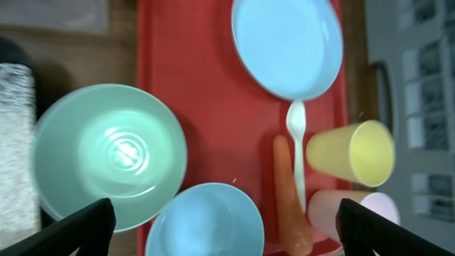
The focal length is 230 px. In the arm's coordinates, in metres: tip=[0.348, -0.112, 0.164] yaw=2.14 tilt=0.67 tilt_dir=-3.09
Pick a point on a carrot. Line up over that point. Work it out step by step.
Carrot: at (294, 230)
Going straight down, the gripper lands at: (174, 178)
Offset right in the picture: about 0.146 m
Offset up in the picture: about -0.067 m
Picture right, in the arm's axes = (cos(yaw), sin(yaw)) = (cos(2.14), sin(2.14)) = (-0.539, 0.842)
Picture up, in the arm's axes = (-sin(yaw), cos(yaw)) = (-0.842, -0.539)
Move = offset right * picture right + offset up * picture up = 0.146 * (-0.539, 0.842) + (-0.067) * (-0.842, -0.539) = (-0.022, 0.159) m
New position = tip + move = (0.348, -0.112) + (-0.022, 0.159) = (0.326, 0.047) m
Length of the move = sqrt((-0.022)^2 + 0.159^2) = 0.161 m
Lined up to begin with (within 0.02 m)? 0.161 >= 0.02, so no
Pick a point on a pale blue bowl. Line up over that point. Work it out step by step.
Pale blue bowl: at (207, 225)
Going straight down, the gripper lands at: (174, 178)
Offset right in the picture: about 0.046 m
Offset up in the picture: about -0.058 m
Picture right, in the arm's axes = (cos(yaw), sin(yaw)) = (cos(2.14), sin(2.14)) = (-0.539, 0.842)
Picture up, in the arm's axes = (-sin(yaw), cos(yaw)) = (-0.842, -0.539)
Move = offset right * picture right + offset up * picture up = 0.046 * (-0.539, 0.842) + (-0.058) * (-0.842, -0.539) = (0.024, 0.070) m
New position = tip + move = (0.348, -0.112) + (0.024, 0.070) = (0.372, -0.042) m
Length of the move = sqrt(0.024^2 + 0.070^2) = 0.074 m
Lined up to begin with (within 0.02 m)? 0.074 >= 0.02, so no
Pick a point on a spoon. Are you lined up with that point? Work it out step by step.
Spoon: at (296, 118)
Going straight down, the gripper lands at: (174, 178)
Offset right in the picture: about 0.168 m
Offset up in the picture: about 0.073 m
Picture right, in the arm's axes = (cos(yaw), sin(yaw)) = (cos(2.14), sin(2.14)) = (-0.539, 0.842)
Picture up, in the arm's axes = (-sin(yaw), cos(yaw)) = (-0.842, -0.539)
Move = offset right * picture right + offset up * picture up = 0.168 * (-0.539, 0.842) + 0.073 * (-0.842, -0.539) = (-0.152, 0.102) m
New position = tip + move = (0.348, -0.112) + (-0.152, 0.102) = (0.196, -0.010) m
Length of the move = sqrt((-0.152)^2 + 0.102^2) = 0.183 m
Lined up (within 0.02 m)? 0.183 >= 0.02, so no
